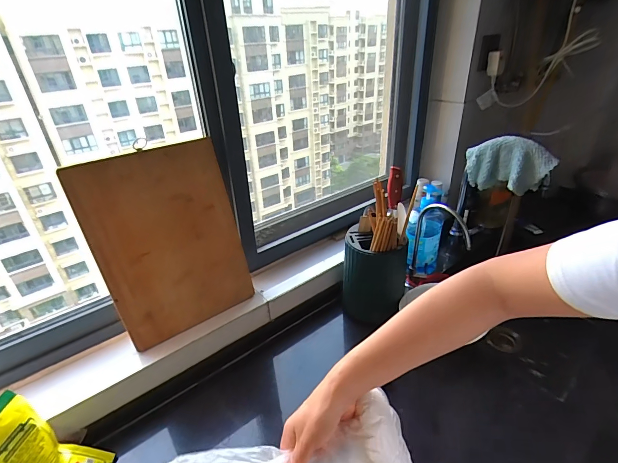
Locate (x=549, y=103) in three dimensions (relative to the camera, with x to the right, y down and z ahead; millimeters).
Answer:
(761, -405, 1095)

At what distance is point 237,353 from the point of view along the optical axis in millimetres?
827

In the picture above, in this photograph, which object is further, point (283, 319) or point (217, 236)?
point (283, 319)

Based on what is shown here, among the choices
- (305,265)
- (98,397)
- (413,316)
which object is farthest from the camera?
(305,265)

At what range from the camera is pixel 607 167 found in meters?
1.273

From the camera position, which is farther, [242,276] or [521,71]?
[521,71]

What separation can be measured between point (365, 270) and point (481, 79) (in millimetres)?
667

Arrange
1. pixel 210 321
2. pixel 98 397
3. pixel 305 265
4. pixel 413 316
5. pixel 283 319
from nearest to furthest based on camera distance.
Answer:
1. pixel 413 316
2. pixel 98 397
3. pixel 210 321
4. pixel 283 319
5. pixel 305 265

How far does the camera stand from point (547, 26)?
1029mm

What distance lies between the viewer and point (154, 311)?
0.702 metres

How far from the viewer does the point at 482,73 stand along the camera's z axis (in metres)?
0.980

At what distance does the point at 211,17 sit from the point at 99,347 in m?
0.693

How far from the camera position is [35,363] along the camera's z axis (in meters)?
0.674

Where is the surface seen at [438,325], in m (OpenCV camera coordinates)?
(0.144, 0.105, 0.387)

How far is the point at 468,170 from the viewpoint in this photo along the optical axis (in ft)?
3.089

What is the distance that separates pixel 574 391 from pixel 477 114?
0.740 meters

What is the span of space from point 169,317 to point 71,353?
0.208 meters

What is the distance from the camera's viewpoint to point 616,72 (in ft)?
3.851

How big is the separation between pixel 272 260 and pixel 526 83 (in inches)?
36.73

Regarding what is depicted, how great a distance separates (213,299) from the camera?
77.8cm

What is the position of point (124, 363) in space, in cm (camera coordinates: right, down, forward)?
(-41.1, 29.3, 77.0)

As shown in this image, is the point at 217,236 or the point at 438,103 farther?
the point at 438,103

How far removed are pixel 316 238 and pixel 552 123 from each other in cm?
87.5
